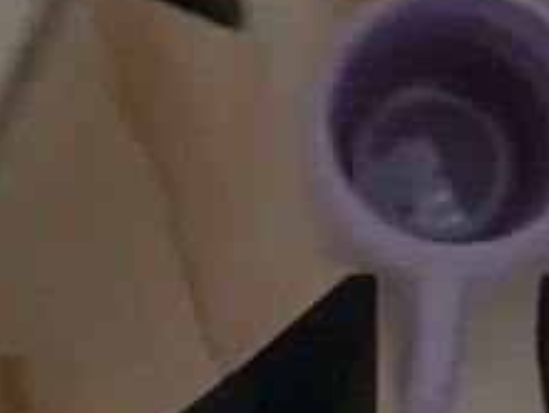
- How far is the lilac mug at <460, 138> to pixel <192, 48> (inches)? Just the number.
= 4.4
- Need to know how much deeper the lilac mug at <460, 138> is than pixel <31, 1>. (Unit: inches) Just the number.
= 4.4
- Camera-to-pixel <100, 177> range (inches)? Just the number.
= 12.8
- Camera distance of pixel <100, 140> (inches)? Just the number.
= 12.8
